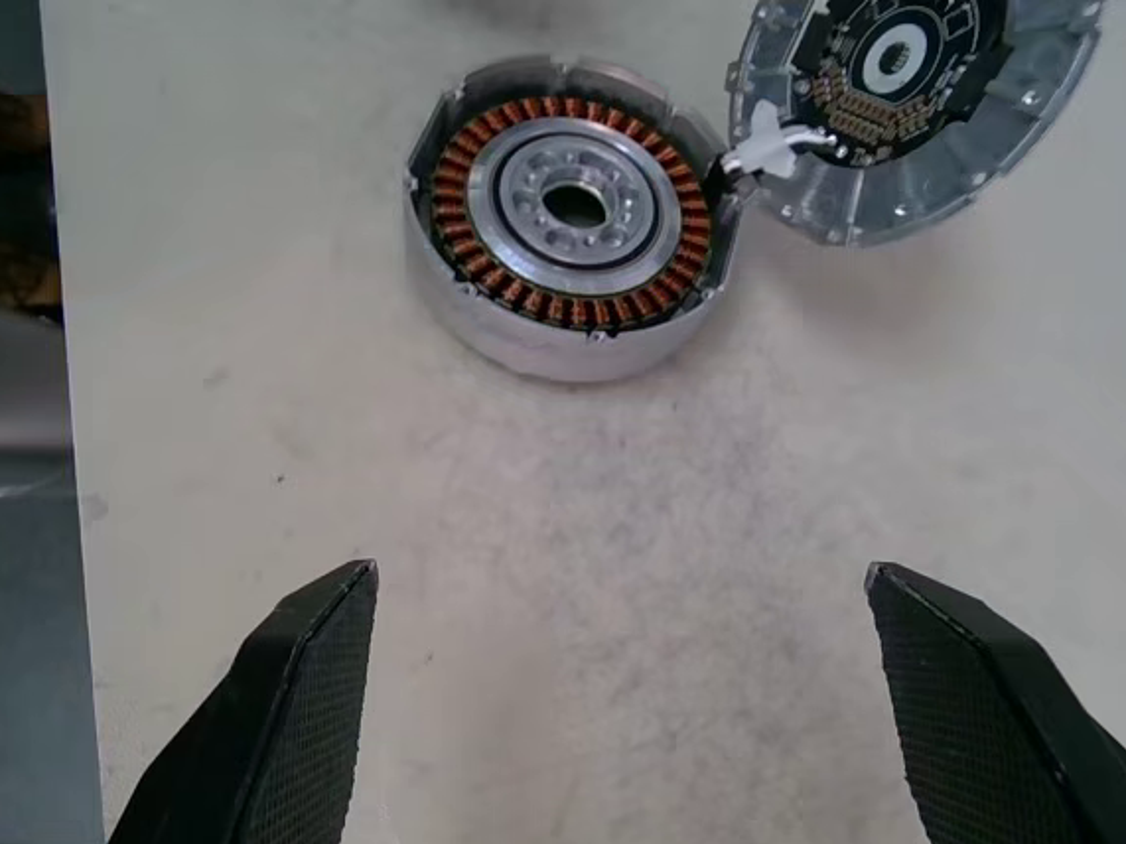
(1) Do you know how wide the motor housing @ 574,211 is? I need it in inches.
Solution: 3.4 in
(2) Which of the motor housing @ 574,211 or the lid @ 917,95 is the shorter distance from the camera?
Solution: the lid
(3) Between the motor housing @ 574,211 and the lid @ 917,95, what's the distance? I need it in inches.
Solution: 3.3 in
